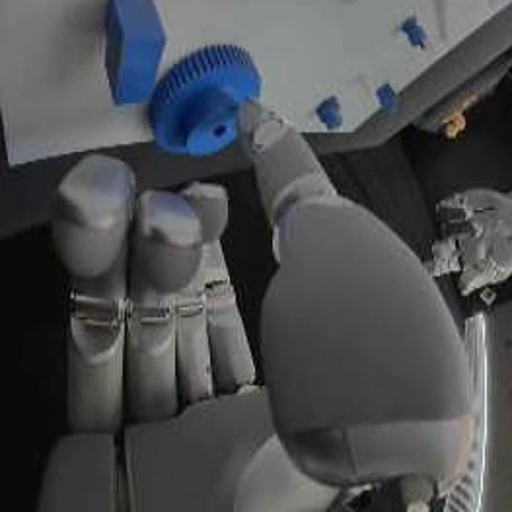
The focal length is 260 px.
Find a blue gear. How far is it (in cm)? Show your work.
Location: (195, 104)
Endpoints: (171, 153), (233, 47)
Span in the image = √((233 − 171)² + (153 − 47)²) = 123 px
Actual span ≈ 5.4 cm
Distance = focal length × actual span ÷ span in the image = 260 × 5.4 ÷ 123 = 11.4 cm
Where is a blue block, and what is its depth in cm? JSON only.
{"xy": [137, 39], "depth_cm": 5.4}
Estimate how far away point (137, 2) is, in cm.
5.7
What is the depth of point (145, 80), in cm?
6.7
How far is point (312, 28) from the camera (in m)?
0.124
